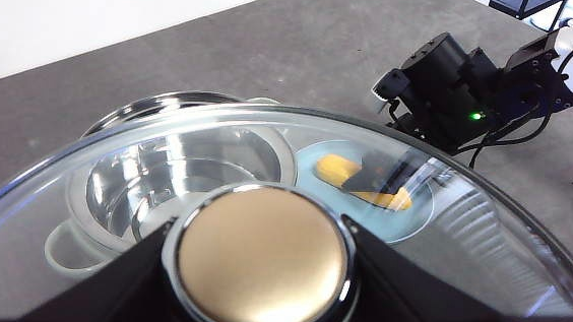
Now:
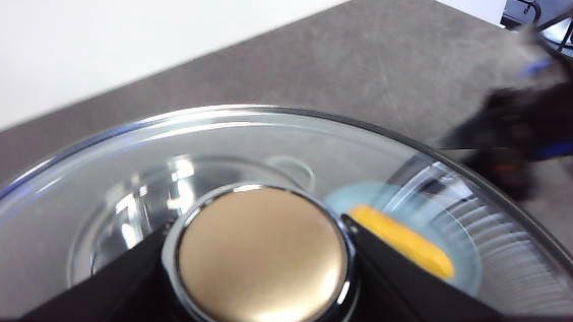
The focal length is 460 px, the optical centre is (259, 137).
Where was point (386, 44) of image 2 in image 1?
[371, 14]
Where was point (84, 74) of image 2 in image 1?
[80, 30]
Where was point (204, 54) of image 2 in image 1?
[196, 18]
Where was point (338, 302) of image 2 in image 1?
moved
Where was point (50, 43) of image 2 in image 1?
out of view
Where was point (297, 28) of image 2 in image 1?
out of view
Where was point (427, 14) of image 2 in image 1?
out of view
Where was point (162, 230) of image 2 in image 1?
on the gripper
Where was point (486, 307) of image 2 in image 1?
on the gripper
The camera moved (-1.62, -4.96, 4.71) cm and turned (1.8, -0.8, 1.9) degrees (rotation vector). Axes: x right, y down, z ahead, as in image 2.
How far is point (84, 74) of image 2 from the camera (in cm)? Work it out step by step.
Match in image 1: (80, 30)
Lens distortion: small
With the camera's turn undone = (80, 30) rotated by (-1.8, 0.8, -1.9) degrees = (85, 51)
Parallax in y = 51 - 74 = -23 px
Pixels from centre = 51 - 137 = -86 px
Depth = (focal length * move down - pixels from centre * move ahead) / parallax = (460 * (-4.96) - (-86) * 4.71) / (-23) = (-2281.6 - (-405.06)) / (-23) = -1876.54 / (-23) = 81.6 cm
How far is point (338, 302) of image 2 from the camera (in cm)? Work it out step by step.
Match in image 1: it moved, so can't triangulate
Depth: about 8.8 cm
